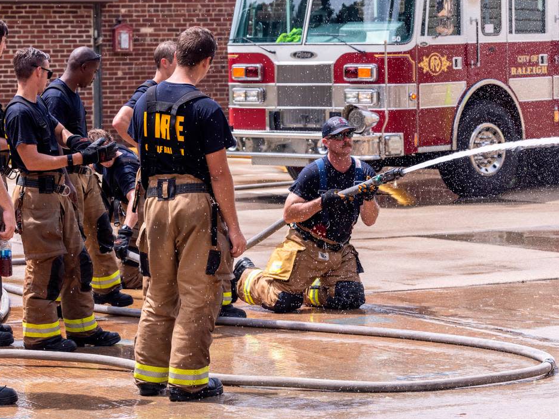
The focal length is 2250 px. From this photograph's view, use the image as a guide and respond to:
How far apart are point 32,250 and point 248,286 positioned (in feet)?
9.87

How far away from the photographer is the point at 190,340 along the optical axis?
10.1 metres

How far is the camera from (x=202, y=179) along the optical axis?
1030 centimetres

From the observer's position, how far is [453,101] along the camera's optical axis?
2561 cm

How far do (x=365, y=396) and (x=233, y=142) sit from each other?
1308 millimetres

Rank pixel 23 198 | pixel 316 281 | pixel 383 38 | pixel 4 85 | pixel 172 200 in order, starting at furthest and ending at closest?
pixel 4 85
pixel 383 38
pixel 316 281
pixel 23 198
pixel 172 200

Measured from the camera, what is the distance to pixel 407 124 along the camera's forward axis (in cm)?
2465

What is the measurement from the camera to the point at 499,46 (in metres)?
26.3

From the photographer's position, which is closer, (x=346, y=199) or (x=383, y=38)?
(x=346, y=199)

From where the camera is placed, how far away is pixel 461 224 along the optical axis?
22221 mm

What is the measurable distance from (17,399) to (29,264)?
6.93 feet

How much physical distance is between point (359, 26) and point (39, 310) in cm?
1295

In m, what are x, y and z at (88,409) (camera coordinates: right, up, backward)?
(-0.84, -0.88, -9.92)

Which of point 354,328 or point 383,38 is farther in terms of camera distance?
point 383,38

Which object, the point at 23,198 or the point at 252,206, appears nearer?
the point at 23,198

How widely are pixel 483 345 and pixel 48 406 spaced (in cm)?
271

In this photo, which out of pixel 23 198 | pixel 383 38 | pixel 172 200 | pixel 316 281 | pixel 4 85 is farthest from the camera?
pixel 4 85

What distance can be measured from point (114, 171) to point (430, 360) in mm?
4377

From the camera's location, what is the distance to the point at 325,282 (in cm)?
1455

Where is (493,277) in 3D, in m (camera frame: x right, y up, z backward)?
(1.58, -0.50, -16.64)

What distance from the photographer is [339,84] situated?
81.1 feet

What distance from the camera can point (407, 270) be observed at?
17416 millimetres

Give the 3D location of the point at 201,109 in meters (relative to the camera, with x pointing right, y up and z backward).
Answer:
(-0.35, 0.45, -10.14)
